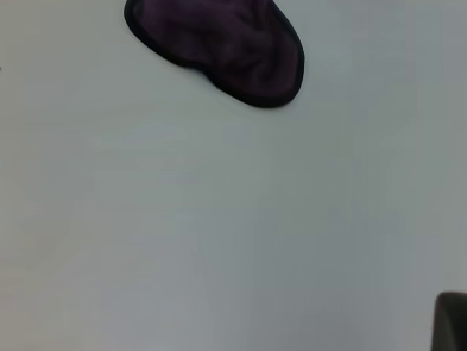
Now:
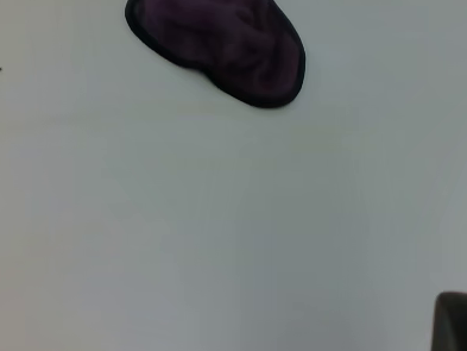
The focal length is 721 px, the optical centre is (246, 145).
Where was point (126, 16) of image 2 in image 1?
[125, 15]
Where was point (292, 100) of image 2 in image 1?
[292, 99]
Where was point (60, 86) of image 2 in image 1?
[58, 86]
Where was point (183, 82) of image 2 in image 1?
[182, 82]
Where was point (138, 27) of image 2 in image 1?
[137, 27]
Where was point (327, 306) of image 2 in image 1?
[326, 306]
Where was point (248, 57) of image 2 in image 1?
[248, 57]
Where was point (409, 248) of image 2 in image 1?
[409, 247]
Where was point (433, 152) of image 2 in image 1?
[432, 152]
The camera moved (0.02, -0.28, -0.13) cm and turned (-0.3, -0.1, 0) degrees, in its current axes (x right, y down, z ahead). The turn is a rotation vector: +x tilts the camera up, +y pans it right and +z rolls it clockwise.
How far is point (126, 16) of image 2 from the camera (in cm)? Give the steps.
Same point in image 1: (125, 15)
Lens distortion: small
Without the rotation = (125, 15) rotated by (0.3, 0.1, 0) degrees = (126, 11)
Parallax in y = 11 - 16 = -5 px, too small to triangulate
Depth by eye ≈ 61.4 cm
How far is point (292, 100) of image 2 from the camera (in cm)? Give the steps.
Same point in image 1: (292, 99)
Lens distortion: small
Without the rotation = (292, 99) rotated by (0.3, 0.1, 0) degrees = (293, 95)
Parallax in y = 95 - 100 = -5 px, too small to triangulate
Depth by eye ≈ 58.1 cm
